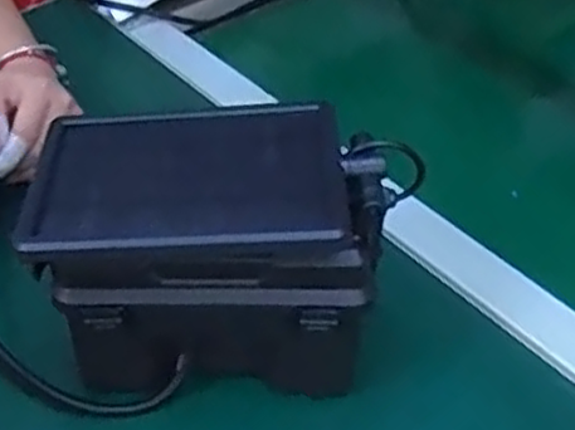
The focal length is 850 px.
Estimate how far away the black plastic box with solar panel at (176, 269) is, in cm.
49.5
